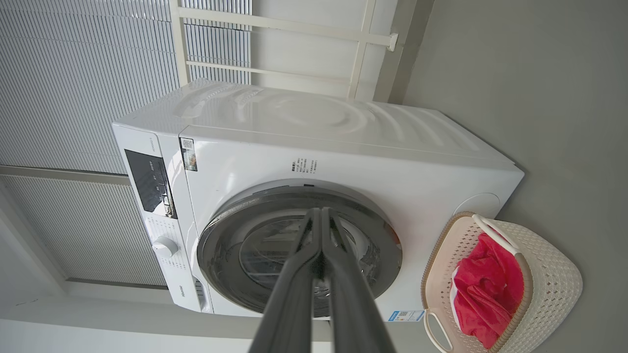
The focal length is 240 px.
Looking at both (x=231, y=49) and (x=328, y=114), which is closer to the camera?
(x=328, y=114)

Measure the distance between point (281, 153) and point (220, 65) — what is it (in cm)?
100.3

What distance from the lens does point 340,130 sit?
52.9cm

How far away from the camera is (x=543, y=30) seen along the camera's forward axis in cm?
46.2

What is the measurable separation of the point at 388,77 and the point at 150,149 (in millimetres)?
1055

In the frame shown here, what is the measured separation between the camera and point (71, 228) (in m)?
1.827

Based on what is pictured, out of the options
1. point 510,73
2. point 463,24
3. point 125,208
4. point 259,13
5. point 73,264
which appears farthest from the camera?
point 73,264

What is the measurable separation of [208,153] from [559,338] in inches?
26.29

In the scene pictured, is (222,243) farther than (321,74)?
No

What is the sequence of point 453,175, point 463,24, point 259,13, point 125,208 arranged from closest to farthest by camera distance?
point 453,175, point 463,24, point 259,13, point 125,208

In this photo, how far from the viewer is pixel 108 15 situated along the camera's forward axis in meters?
1.120

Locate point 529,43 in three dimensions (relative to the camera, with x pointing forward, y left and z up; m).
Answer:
(0.497, -0.478, 0.295)

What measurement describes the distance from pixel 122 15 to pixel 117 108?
0.499 meters

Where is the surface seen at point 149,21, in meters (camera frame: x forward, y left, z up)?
(1.141, 0.783, 0.765)

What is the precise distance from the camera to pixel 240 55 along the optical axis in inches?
47.53

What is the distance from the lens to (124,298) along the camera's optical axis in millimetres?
2083

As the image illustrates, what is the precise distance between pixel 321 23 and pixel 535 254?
3.932 feet

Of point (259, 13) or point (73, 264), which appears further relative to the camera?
point (73, 264)

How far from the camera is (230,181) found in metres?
0.469

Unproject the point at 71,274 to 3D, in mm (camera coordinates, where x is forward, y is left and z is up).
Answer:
(2126, 2187, -890)

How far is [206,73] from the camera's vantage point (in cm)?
125.1

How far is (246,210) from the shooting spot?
45.6cm

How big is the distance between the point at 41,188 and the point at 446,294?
2469mm
